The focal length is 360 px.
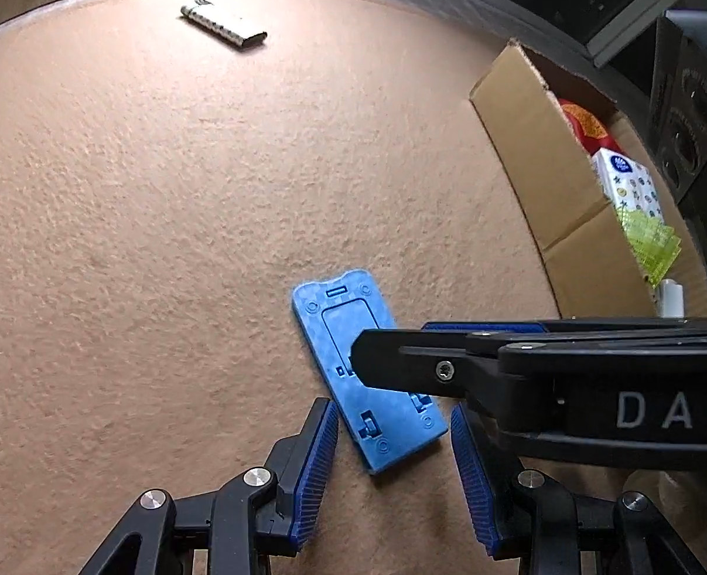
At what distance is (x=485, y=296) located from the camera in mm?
177

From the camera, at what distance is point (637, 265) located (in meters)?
0.136

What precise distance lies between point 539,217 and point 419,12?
29.5cm

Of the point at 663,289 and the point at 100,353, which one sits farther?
the point at 663,289

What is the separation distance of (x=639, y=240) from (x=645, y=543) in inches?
7.06

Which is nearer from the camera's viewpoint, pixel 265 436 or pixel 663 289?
pixel 265 436

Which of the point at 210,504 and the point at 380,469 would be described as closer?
the point at 210,504

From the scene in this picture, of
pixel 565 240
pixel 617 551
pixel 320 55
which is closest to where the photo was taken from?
pixel 617 551

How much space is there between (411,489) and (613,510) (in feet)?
0.279

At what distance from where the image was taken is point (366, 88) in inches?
8.45

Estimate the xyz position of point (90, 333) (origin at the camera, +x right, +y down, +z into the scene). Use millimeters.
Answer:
(-101, 15, 110)

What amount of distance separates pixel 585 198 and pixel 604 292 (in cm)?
5.3

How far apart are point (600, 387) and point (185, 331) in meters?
0.128

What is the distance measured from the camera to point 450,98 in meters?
0.246

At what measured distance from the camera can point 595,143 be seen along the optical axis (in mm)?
212

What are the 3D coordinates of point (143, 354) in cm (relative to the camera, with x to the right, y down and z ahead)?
(-7.8, 2.3, 11.5)

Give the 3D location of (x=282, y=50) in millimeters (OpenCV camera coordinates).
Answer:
(-53, -163, 206)

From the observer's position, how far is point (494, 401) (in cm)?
5.8

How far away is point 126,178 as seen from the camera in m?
0.137

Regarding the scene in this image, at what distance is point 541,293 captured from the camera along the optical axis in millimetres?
193

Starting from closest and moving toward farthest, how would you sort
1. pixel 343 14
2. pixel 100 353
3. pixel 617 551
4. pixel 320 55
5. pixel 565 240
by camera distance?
pixel 617 551
pixel 100 353
pixel 565 240
pixel 320 55
pixel 343 14

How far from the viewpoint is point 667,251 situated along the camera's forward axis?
0.155 metres

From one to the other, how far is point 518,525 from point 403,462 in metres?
0.074
